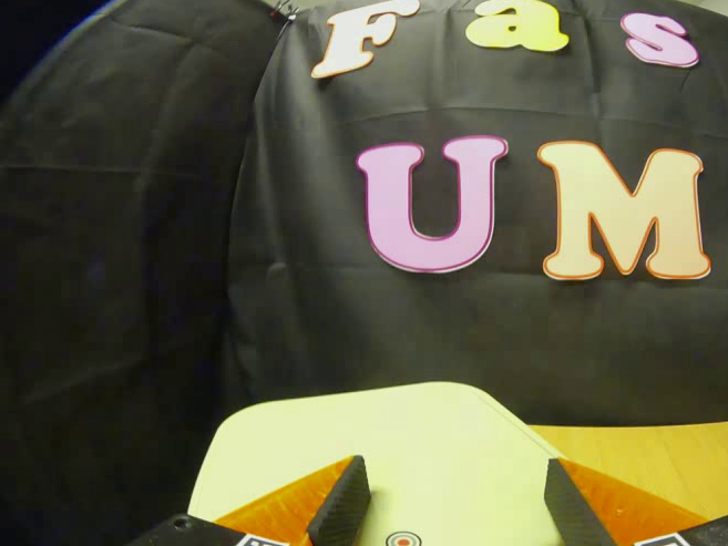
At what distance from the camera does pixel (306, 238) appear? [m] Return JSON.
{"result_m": 0.751}
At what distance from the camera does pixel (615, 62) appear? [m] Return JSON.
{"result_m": 0.467}
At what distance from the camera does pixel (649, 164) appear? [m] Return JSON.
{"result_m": 0.458}
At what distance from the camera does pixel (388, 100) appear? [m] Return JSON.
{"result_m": 0.665}
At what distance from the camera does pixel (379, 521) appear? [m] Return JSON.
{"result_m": 0.110}
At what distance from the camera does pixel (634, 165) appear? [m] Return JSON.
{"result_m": 0.474}
